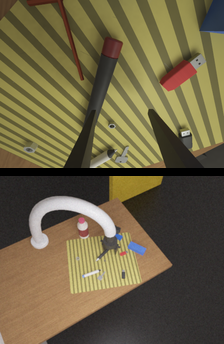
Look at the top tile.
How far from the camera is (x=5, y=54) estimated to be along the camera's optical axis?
9.7 centimetres

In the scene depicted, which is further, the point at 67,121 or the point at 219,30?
the point at 67,121

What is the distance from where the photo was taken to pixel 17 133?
0.153m

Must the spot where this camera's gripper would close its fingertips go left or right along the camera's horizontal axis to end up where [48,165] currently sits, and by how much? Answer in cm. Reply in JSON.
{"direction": "left", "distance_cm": 13.8}

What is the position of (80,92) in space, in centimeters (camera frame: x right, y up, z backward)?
(-3.8, -1.1, -12.1)

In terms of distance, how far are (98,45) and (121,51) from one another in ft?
0.074

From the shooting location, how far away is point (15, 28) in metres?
0.088

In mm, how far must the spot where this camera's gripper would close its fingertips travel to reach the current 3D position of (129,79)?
36

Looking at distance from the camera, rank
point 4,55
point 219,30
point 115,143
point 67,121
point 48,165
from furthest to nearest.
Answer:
point 48,165, point 115,143, point 67,121, point 4,55, point 219,30

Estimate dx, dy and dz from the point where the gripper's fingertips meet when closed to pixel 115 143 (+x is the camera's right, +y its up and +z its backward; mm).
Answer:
(-4, -73, -66)

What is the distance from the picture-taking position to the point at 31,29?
0.088 m

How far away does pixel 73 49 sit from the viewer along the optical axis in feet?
0.306

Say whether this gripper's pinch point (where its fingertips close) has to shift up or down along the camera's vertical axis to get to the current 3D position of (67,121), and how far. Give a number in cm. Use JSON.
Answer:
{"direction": "down", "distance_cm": 2.5}

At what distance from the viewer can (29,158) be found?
0.187m

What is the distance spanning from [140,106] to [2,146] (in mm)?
236

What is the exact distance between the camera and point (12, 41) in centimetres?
9.2

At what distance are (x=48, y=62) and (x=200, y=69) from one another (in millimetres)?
162

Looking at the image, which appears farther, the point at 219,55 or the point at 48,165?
the point at 48,165

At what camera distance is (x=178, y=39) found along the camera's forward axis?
94 millimetres

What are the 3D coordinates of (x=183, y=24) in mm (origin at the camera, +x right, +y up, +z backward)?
(63, 52, -89)

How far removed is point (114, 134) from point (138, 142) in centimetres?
4.8

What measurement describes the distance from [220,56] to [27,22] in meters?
0.186

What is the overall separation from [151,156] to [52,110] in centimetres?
19.6

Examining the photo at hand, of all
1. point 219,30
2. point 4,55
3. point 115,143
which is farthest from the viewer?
point 115,143

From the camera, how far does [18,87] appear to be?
115 mm

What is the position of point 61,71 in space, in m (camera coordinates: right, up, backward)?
(-0.054, 0.014, -0.107)
